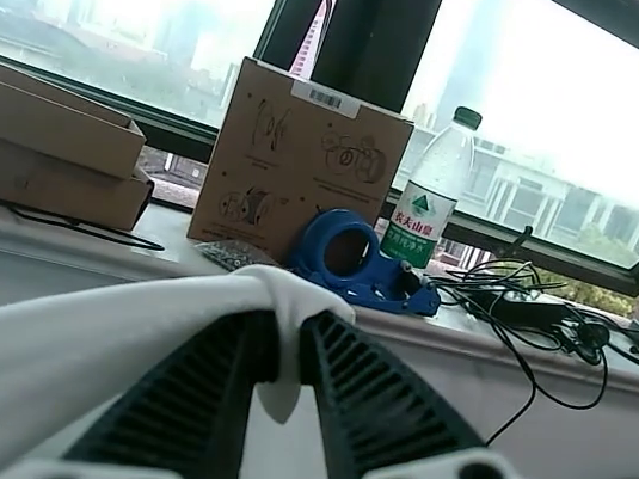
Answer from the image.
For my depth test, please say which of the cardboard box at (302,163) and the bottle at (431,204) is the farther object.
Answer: bottle
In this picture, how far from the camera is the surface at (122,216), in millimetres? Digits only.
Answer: 446
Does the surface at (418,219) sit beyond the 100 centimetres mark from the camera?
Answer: No.
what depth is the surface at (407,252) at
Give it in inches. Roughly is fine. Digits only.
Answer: 24
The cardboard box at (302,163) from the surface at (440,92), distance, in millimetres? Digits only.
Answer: 517
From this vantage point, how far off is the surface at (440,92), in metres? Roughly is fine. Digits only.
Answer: 0.94
